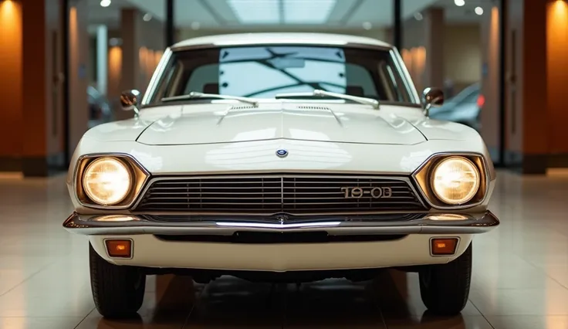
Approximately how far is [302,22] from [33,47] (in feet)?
44.0

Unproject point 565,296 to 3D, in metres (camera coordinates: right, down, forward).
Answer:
(1.27, 0.60, 4.02)

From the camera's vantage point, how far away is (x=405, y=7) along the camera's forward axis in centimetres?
2066

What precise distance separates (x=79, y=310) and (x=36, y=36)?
906cm

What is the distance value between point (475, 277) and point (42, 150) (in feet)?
28.7

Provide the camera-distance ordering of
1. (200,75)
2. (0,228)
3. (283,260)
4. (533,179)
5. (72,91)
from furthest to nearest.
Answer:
(72,91) → (533,179) → (0,228) → (200,75) → (283,260)

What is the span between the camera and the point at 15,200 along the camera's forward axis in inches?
341

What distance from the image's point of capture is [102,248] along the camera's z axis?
313 centimetres

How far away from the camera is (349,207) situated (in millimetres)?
3074

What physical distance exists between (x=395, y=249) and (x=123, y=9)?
18.6m

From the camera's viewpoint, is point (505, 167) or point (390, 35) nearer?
point (505, 167)

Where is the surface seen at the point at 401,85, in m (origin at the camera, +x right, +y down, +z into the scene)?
(0.58, -0.39, 4.41)

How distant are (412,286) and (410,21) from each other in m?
20.6

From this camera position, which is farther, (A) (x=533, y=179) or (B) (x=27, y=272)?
(A) (x=533, y=179)

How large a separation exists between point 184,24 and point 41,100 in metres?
13.4

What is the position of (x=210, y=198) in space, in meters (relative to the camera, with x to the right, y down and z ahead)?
(-0.25, 0.12, 3.07)

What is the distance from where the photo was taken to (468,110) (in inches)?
784

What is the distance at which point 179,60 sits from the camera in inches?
176

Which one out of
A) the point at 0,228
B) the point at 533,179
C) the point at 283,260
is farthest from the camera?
the point at 533,179

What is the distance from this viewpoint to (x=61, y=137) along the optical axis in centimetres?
1311

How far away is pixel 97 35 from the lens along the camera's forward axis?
93.8 feet

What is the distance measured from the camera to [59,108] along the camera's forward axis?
13055 mm
